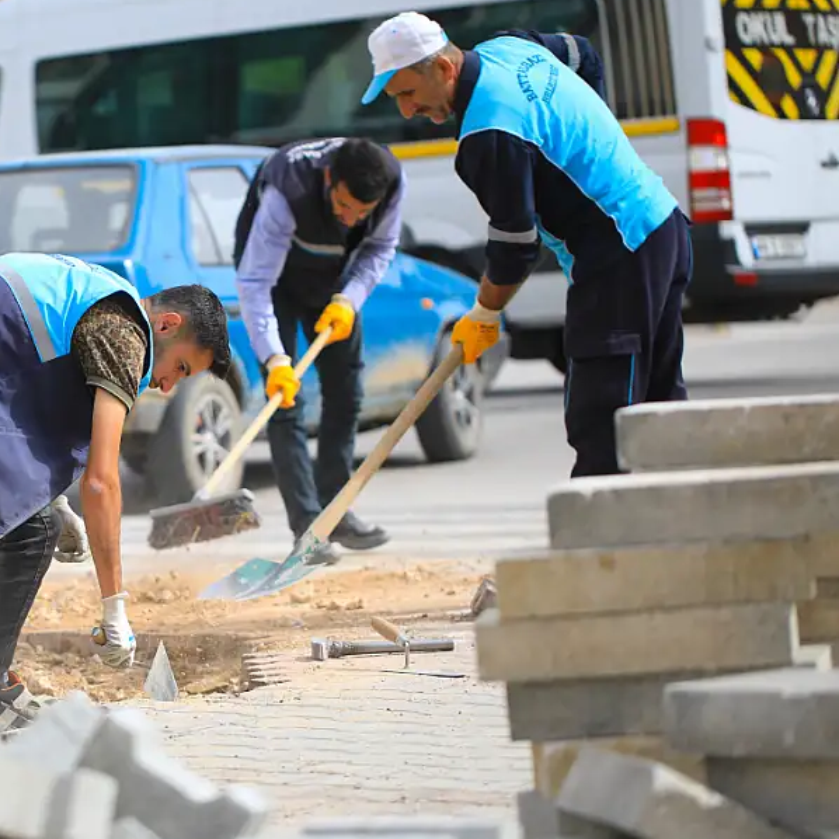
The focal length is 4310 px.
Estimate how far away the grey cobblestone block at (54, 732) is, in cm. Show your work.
Opposite edges: (78, 691), (39, 765)
Real span ≈ 14.4 cm
Span in the image = √((78 - 39)² + (765 - 691)²) = 84 px
Distance = focal length × real span / span in the image = 4310 × 14.4 / 84 = 738.9 cm
